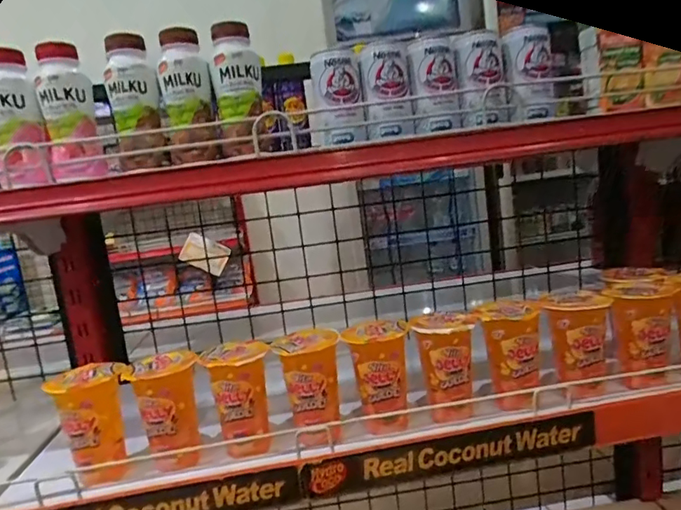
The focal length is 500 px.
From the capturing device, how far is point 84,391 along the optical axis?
1.552 feet

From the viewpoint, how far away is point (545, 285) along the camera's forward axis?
105.5 cm

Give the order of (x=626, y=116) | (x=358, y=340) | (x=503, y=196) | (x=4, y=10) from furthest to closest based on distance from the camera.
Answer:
(x=4, y=10) > (x=503, y=196) > (x=626, y=116) > (x=358, y=340)

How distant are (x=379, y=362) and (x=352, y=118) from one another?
25.9 cm

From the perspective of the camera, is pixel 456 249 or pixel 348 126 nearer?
pixel 348 126

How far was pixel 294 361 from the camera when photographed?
500 millimetres

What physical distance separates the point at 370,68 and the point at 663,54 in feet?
1.122

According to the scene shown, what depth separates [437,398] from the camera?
0.522 meters

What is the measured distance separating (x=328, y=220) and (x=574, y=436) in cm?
45.8

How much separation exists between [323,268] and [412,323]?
0.328 meters

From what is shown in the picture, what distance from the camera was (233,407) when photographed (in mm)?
500

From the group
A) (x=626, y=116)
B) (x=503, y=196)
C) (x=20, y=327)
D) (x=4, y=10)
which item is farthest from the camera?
(x=4, y=10)

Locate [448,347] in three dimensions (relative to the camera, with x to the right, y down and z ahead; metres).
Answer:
(0.109, 0.093, 0.508)

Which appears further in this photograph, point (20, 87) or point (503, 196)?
point (503, 196)

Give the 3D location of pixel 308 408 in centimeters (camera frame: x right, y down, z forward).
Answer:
(-3.3, 15.4, 50.8)

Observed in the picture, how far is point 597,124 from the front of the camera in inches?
21.61

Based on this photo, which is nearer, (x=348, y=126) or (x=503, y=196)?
(x=348, y=126)

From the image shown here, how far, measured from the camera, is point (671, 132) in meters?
0.596

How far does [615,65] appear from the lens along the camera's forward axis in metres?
0.584

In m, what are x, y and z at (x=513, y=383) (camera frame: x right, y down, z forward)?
(0.182, 0.135, 0.530)

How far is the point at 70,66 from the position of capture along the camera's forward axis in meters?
0.542

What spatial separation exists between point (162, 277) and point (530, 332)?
0.565 metres

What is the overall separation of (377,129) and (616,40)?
308 millimetres
